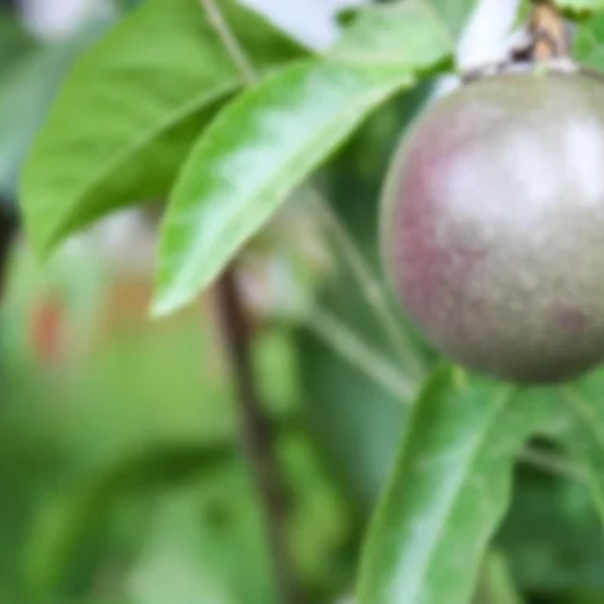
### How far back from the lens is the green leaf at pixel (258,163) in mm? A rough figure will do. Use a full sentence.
The estimated depth of the green leaf at pixel (258,163) from the camera is 351 mm.

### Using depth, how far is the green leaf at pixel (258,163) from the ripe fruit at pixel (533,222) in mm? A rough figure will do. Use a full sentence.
Measured in 3D, the distance from the green leaf at pixel (258,163) to the ripe fruit at pixel (533,222) is 48 mm.

